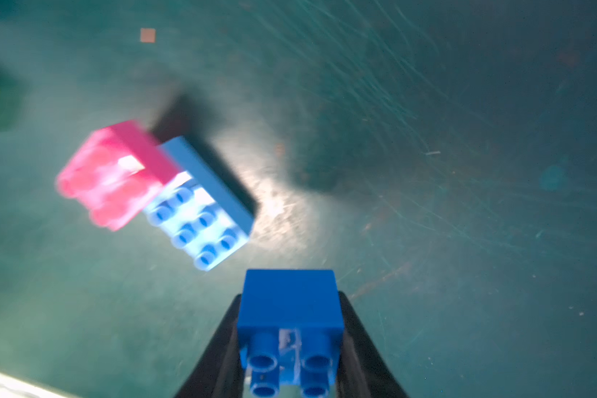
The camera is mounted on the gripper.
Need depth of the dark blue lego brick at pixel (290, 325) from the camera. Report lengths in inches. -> Roughly 3 in.
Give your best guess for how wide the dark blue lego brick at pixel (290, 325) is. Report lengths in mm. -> Close to 30 mm.
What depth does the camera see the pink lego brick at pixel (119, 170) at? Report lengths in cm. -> Roughly 10 cm from the viewpoint.
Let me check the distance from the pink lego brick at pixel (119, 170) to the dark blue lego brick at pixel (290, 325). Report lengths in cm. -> Just about 9 cm.
